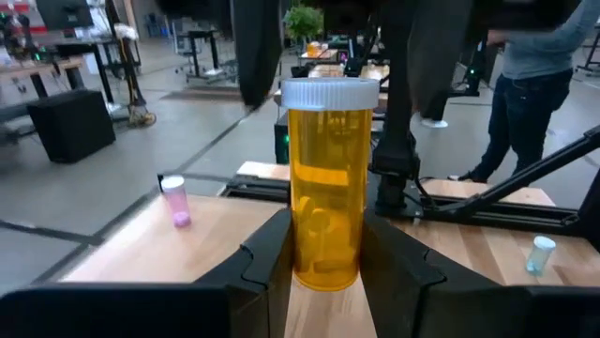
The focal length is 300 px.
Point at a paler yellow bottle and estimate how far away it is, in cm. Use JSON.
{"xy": [330, 103], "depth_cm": 7.7}
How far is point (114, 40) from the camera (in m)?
3.554
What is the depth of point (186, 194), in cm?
42.4
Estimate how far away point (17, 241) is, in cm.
183.2
